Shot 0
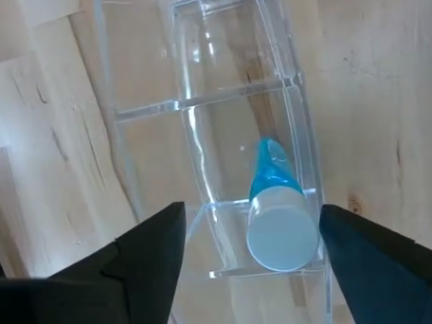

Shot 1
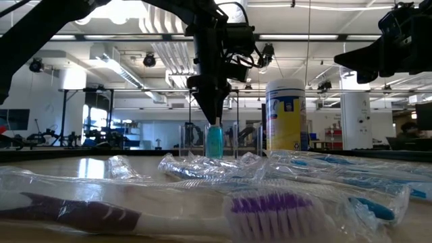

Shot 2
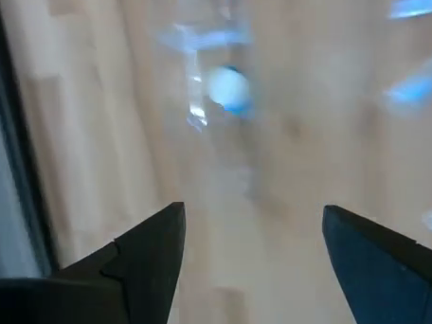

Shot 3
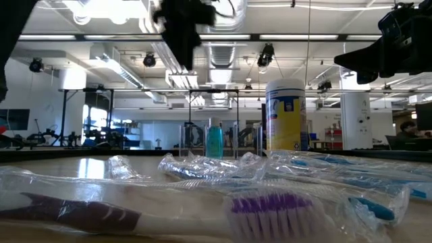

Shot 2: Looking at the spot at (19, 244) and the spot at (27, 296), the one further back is the spot at (19, 244).
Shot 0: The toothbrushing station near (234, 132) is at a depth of 201 mm.
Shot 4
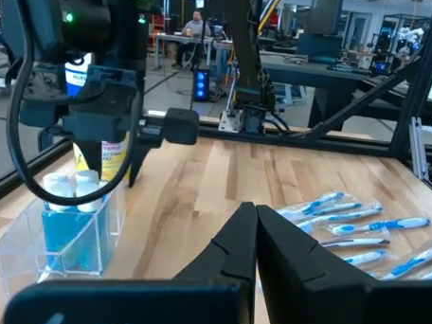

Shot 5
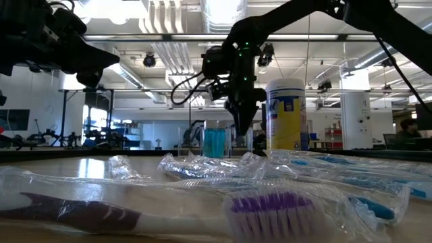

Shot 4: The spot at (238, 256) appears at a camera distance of 66 mm.
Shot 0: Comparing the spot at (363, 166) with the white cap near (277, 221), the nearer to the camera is the white cap near (277, 221).
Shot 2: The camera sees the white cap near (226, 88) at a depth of 327 mm.
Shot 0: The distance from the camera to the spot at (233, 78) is 194 mm.
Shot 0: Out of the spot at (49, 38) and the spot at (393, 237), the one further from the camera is the spot at (49, 38).
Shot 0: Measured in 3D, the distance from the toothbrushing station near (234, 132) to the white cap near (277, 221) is 110 mm.
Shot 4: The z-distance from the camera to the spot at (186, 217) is 440 mm.
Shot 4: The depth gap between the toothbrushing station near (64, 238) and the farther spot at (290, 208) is 168 mm.
